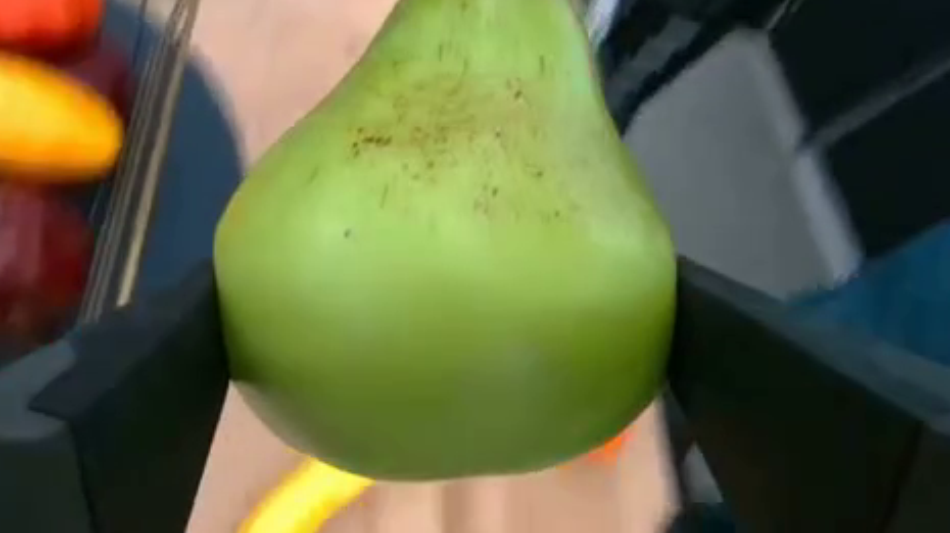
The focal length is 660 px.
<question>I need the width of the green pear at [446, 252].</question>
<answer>63 mm</answer>
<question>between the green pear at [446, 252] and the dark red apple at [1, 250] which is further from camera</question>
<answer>The dark red apple</answer>
